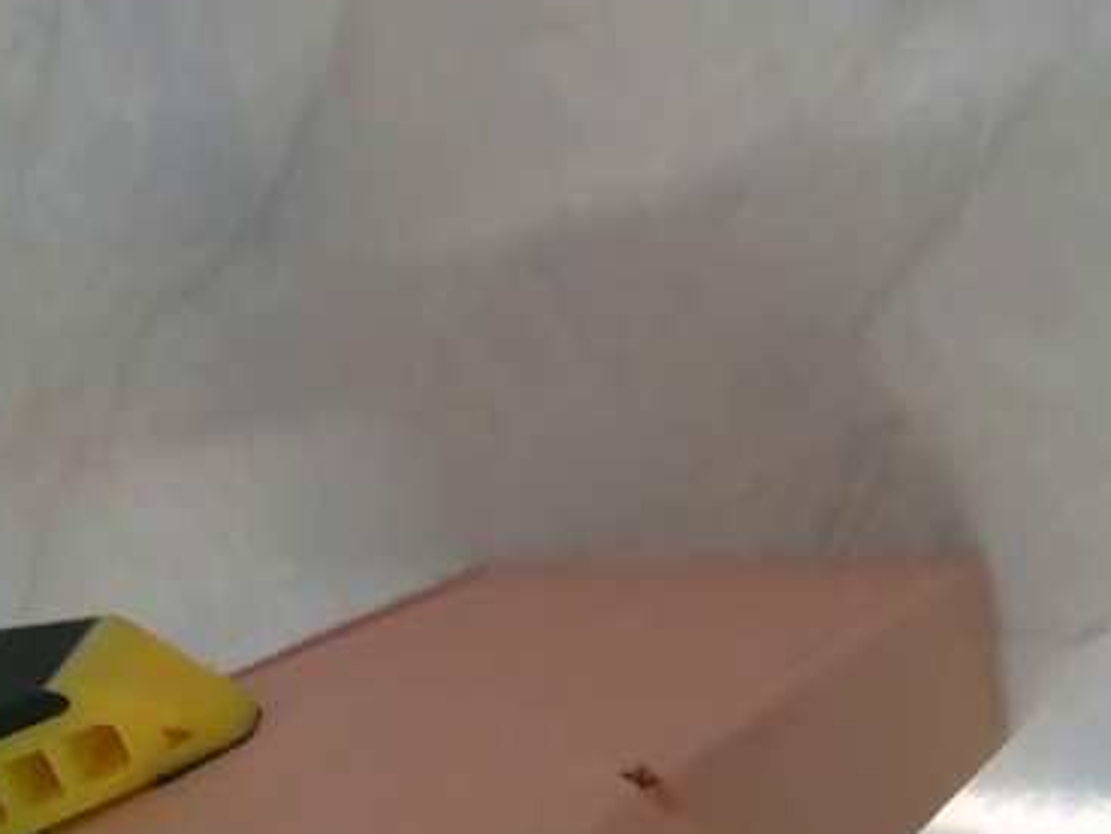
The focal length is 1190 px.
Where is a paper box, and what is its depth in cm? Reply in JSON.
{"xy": [605, 759], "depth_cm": 17.9}
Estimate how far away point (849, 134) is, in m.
0.232
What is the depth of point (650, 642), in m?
0.234
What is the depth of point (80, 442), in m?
0.508
